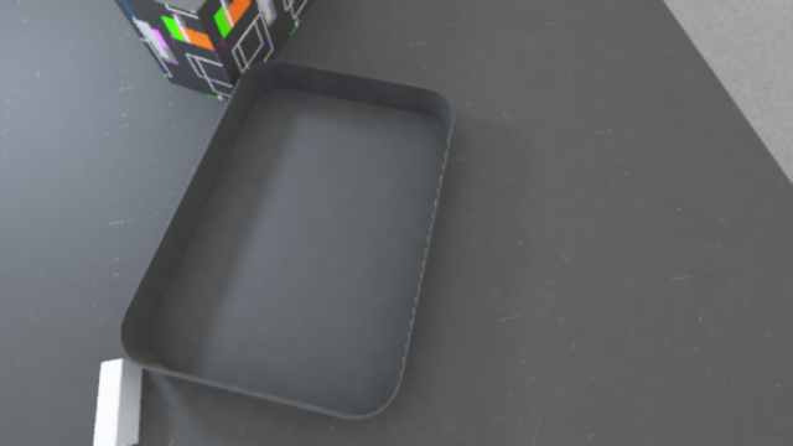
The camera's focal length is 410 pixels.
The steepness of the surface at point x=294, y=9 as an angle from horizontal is 90 deg.
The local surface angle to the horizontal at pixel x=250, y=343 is 0 deg.
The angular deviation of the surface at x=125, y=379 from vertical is 2 deg.
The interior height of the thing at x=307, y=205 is 44 millimetres.
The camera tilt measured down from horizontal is 66 deg.
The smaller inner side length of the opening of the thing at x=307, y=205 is 236 millimetres.
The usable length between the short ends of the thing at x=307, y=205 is 332 millimetres.
